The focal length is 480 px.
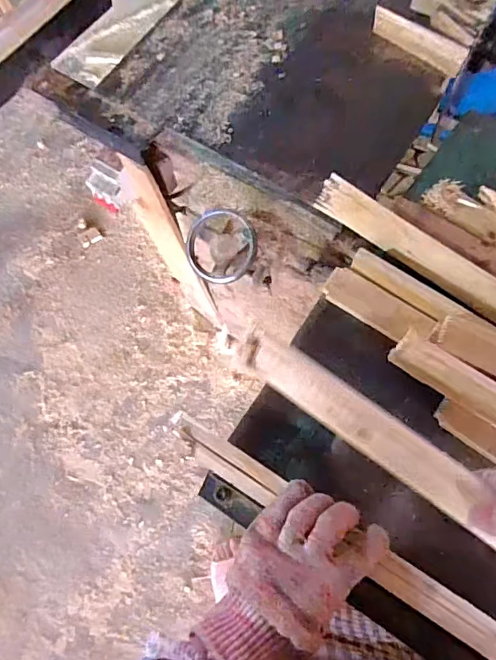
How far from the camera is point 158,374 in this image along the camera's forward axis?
130.9cm

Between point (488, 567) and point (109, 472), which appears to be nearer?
point (488, 567)

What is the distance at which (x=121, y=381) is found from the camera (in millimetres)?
1305

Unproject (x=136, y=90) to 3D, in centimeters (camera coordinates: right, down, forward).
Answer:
(-15.2, -32.8, 65.9)

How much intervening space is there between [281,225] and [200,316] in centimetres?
72.7

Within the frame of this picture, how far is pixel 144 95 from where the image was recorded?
0.655 m

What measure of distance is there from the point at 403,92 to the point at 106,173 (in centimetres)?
44.6

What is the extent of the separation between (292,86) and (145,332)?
83.8 centimetres

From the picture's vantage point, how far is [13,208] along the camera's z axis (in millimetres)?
1426

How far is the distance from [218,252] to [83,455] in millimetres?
838

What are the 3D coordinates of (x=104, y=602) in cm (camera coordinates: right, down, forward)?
(-34.2, 65.3, 115.4)

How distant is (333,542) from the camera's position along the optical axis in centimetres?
40.0

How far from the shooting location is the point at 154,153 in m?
0.695

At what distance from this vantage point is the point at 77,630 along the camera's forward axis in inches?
44.23

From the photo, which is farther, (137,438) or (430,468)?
(137,438)

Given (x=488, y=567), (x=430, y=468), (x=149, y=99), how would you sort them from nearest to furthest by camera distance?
(x=430, y=468)
(x=488, y=567)
(x=149, y=99)

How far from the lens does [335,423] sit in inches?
17.45

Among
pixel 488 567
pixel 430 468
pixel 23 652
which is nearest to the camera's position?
pixel 430 468

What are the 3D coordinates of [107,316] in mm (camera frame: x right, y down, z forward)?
(-398, -37, 1363)

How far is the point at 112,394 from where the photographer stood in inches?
50.94

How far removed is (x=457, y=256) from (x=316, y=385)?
0.740 ft

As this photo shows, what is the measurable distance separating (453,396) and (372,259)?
6.64 inches

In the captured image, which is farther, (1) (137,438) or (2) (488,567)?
(1) (137,438)
